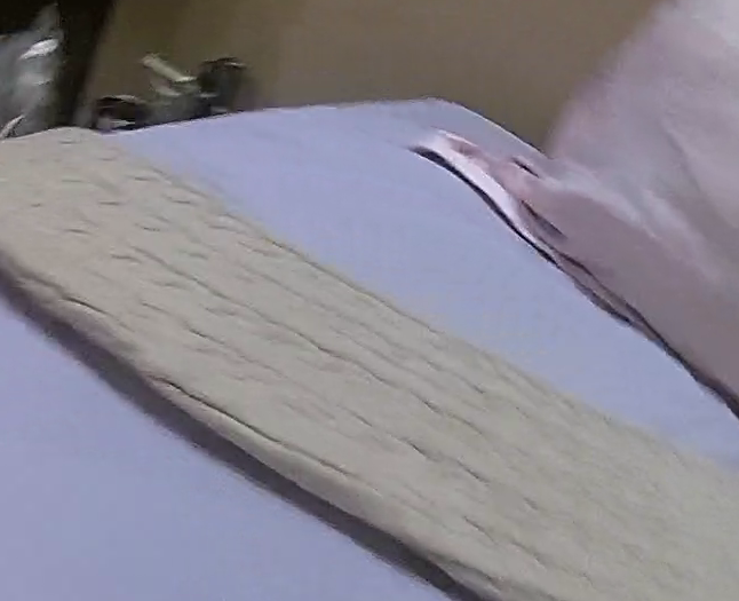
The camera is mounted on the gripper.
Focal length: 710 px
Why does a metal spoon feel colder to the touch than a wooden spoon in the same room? Metal conducts heat away from the hand more quickly than wood does.
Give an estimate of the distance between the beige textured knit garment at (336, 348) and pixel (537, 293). 13.6 centimeters
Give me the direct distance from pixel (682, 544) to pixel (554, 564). 6.7 centimeters
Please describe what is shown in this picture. A long strip of beige textured fabric lies across a pale lavender-white surface, with pinkish-white material at the right and blurred dark objects in the background.
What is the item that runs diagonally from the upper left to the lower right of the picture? A beige textured fabric item
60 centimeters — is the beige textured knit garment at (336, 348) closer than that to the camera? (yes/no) Yes
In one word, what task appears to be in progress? Folding
